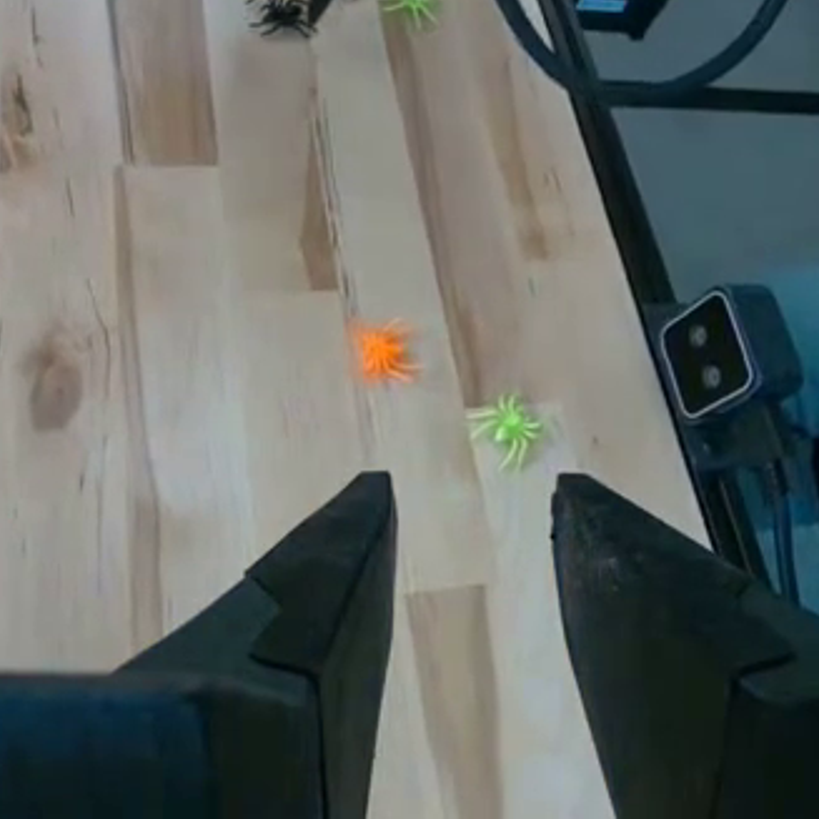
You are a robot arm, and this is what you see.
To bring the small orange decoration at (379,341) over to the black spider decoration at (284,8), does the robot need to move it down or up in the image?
up
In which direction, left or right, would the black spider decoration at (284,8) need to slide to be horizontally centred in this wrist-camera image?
right
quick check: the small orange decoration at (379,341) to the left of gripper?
yes
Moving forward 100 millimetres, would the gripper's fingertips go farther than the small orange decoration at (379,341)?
no
